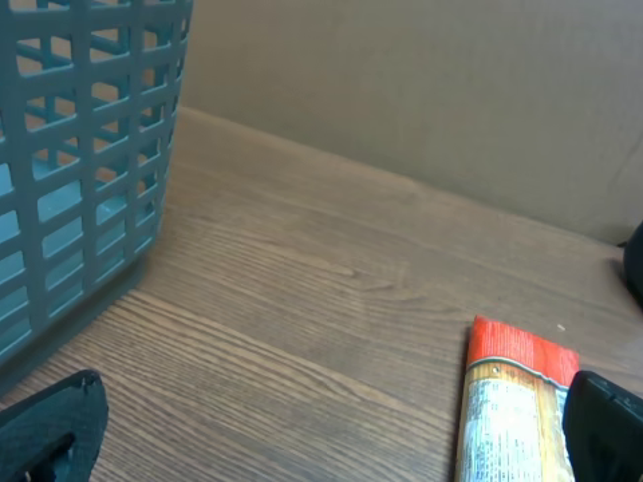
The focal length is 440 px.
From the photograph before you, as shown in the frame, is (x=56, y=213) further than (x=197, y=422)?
No

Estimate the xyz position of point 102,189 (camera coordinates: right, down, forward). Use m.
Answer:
(-0.118, -0.028, 0.235)

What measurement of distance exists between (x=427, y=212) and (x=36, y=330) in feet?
1.41

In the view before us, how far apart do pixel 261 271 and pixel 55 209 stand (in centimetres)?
19.3

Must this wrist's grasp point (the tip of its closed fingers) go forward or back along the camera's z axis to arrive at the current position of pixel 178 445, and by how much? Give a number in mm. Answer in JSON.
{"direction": "forward", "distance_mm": 150}

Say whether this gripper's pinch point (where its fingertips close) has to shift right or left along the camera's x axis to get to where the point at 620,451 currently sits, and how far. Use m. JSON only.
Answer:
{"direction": "right", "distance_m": 0.046}

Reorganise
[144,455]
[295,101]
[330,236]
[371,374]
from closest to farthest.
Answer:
[144,455], [371,374], [330,236], [295,101]

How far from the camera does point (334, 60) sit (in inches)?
23.52

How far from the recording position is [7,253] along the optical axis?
191mm

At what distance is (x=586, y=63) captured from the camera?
19.43 inches

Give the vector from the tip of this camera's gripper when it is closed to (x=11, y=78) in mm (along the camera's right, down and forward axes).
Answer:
(-115, -94, 65)

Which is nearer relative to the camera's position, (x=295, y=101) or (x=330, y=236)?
(x=330, y=236)

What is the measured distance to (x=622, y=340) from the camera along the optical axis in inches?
15.83

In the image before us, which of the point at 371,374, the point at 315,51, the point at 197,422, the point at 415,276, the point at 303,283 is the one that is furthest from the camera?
the point at 315,51

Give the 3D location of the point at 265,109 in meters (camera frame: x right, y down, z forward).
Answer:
(-0.085, -0.202, 0.666)

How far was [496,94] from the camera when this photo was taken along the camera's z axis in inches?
21.40

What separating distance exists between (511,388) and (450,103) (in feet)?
1.32

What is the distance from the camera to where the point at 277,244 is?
1.389 ft

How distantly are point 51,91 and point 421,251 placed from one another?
36.6 centimetres

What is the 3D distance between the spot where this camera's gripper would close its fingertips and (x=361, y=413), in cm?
20.8

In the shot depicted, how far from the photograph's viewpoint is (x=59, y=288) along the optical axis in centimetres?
23.7

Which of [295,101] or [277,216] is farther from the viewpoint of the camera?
[295,101]

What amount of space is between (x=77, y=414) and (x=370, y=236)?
1.303 ft

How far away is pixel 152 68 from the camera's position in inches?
9.48

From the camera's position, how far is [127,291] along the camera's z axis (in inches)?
13.15

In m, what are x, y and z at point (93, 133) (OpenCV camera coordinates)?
(-0.110, -0.052, 0.210)

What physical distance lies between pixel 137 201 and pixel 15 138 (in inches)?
4.11
